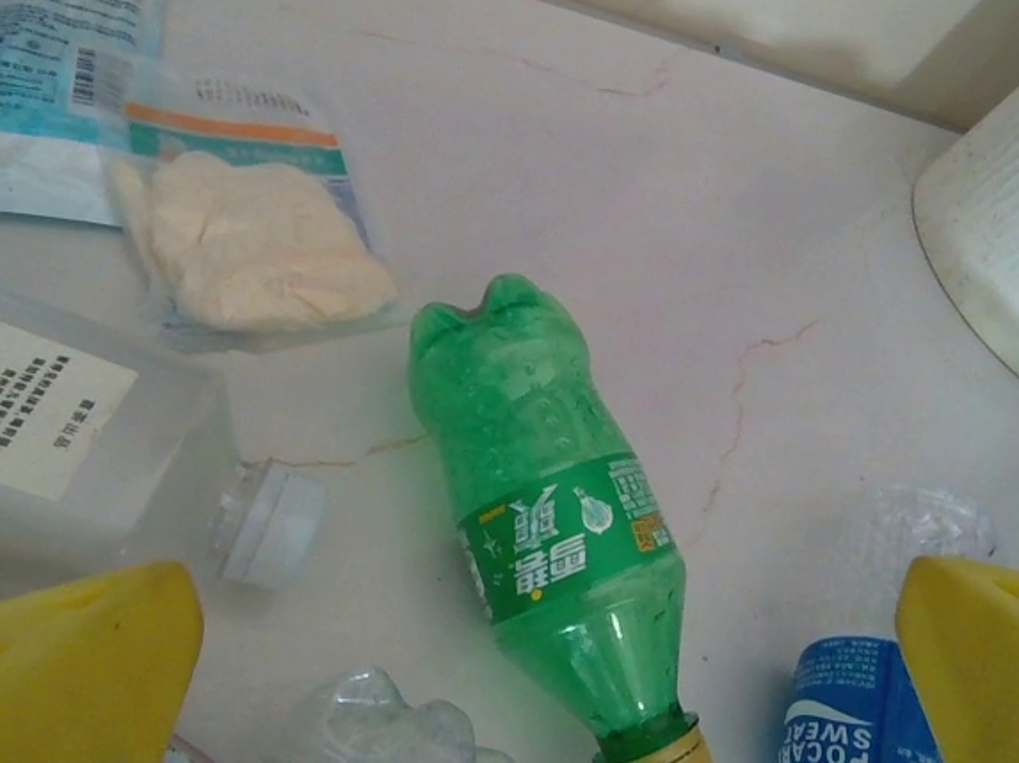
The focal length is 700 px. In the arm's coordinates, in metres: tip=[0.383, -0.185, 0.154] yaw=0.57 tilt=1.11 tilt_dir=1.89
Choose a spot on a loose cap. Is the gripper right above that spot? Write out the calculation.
Loose cap: at (267, 523)
Going straight down, the gripper lands at: (379, 683)
Offset right in the image ~ -0.030 m
Offset up in the image ~ 0.035 m
Image right, in the arm's axes = (cos(yaw), sin(yaw)) = (cos(0.57), sin(0.57)) = (0.842, 0.540)
Image up, in the arm's axes = (-sin(yaw), cos(yaw)) = (-0.540, 0.842)
Move = offset right * image right + offset up * image up = -0.030 * (0.842, 0.540) + 0.035 * (-0.540, 0.842) = (-0.044, 0.013) m
New position = tip + move = (0.383, -0.185) + (-0.044, 0.013) = (0.339, -0.172) m
Length of the move = sqrt((-0.044)**2 + 0.013**2) = 0.046 m
Lined up (within 0.02 m)? 0.046 >= 0.02, so no
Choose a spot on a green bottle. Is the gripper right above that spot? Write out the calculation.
Green bottle: at (552, 516)
Going straight down, the gripper lands at: (379, 683)
Offset right in the image ~ 0.041 m
Offset up in the image ~ 0.043 m
Image right, in the arm's axes = (cos(yaw), sin(yaw)) = (cos(0.57), sin(0.57)) = (0.842, 0.540)
Image up, in the arm's axes = (-sin(yaw), cos(yaw)) = (-0.540, 0.842)
Move = offset right * image right + offset up * image up = 0.041 * (0.842, 0.540) + 0.043 * (-0.540, 0.842) = (0.011, 0.058) m
New position = tip + move = (0.383, -0.185) + (0.011, 0.058) = (0.394, -0.127) m
Length of the move = sqrt(0.011**2 + 0.058**2) = 0.059 m
Lined up (within 0.02 m)? 0.059 >= 0.02, so no
